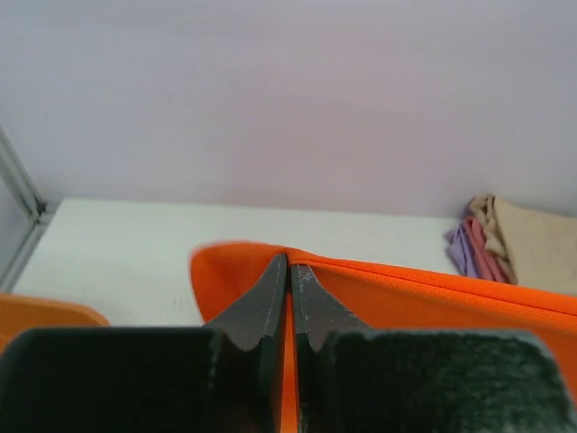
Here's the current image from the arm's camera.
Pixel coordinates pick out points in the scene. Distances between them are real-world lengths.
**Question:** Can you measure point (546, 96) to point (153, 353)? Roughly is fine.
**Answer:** approx. 28 inches

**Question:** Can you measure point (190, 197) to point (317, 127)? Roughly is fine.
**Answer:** approx. 12 inches

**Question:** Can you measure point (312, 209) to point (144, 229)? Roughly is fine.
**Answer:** approx. 13 inches

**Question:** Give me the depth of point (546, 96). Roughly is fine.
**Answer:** approx. 22 inches

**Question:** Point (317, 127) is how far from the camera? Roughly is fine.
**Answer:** approx. 24 inches

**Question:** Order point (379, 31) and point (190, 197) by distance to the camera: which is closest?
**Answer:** point (379, 31)

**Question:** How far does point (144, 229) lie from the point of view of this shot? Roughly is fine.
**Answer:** approx. 27 inches

